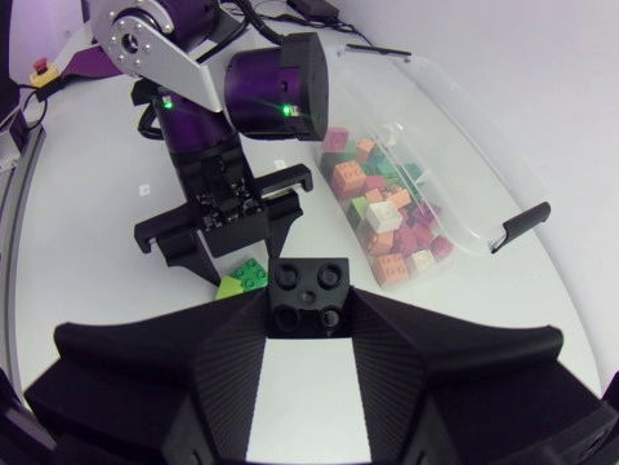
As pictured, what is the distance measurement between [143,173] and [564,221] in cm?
74.7

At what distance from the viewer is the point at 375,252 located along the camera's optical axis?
33.4 cm

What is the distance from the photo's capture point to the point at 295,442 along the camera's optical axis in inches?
9.34

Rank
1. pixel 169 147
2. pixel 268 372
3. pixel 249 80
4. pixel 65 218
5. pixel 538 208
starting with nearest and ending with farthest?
pixel 249 80, pixel 169 147, pixel 538 208, pixel 268 372, pixel 65 218

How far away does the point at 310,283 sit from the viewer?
0.10 meters

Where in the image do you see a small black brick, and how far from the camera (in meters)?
(308, 287), 0.104 meters

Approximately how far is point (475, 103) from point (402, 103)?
4.95 inches

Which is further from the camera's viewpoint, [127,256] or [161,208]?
[161,208]

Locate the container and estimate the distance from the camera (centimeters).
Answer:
(461,163), 34.9 centimeters

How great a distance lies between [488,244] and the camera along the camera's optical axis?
18.5cm

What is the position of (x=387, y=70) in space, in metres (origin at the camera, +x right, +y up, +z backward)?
(0.107, 0.221, -0.348)

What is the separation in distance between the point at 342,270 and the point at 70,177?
0.45 metres

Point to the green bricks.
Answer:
(245, 274)

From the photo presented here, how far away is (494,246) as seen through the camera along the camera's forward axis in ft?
0.62

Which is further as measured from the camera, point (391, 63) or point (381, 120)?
point (391, 63)

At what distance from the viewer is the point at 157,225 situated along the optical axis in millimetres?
220

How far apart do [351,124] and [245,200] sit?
6.86 inches

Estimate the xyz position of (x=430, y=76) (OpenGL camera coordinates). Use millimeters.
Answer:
(174, 223, -355)

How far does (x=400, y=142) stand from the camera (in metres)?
0.22

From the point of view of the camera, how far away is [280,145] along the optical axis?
17.45 inches
